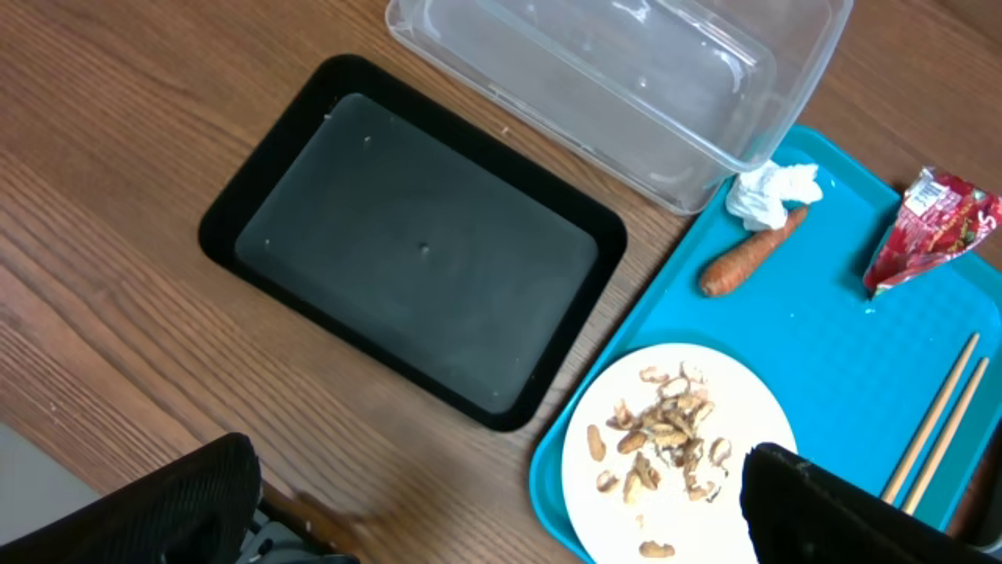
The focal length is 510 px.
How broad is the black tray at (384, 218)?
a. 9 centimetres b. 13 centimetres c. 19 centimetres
c. 19 centimetres
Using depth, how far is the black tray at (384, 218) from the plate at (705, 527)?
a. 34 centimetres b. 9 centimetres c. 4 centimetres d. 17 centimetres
a. 34 centimetres
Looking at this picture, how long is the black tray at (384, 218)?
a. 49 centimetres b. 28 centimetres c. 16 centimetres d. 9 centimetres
b. 28 centimetres
